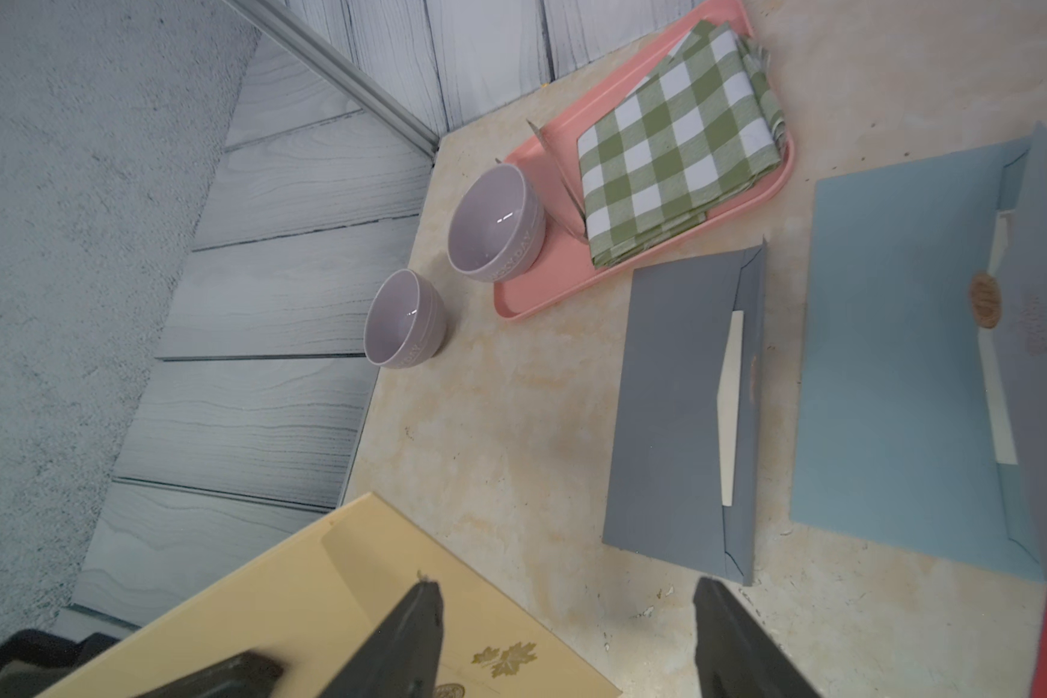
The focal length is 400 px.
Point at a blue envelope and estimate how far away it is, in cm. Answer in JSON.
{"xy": [928, 463], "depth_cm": 21.7}
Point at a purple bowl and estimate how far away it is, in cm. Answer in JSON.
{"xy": [499, 218], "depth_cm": 44.0}
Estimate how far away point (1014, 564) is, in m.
0.19
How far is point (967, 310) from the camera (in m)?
0.22
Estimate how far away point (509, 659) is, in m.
0.17
